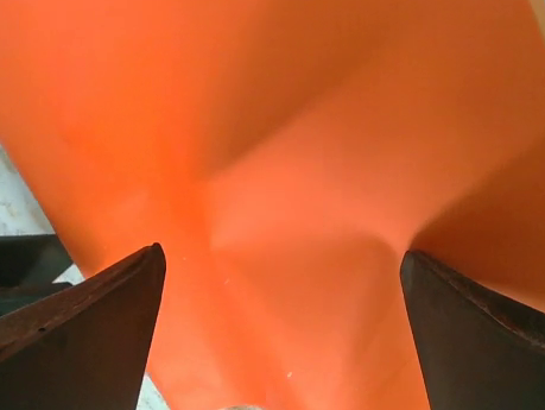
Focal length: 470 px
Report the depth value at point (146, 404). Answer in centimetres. 36.5
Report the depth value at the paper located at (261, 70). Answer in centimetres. 14.5
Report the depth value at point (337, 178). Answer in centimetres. 14.8
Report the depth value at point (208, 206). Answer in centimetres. 19.7
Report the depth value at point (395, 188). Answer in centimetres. 13.8
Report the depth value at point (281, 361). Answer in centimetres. 21.4
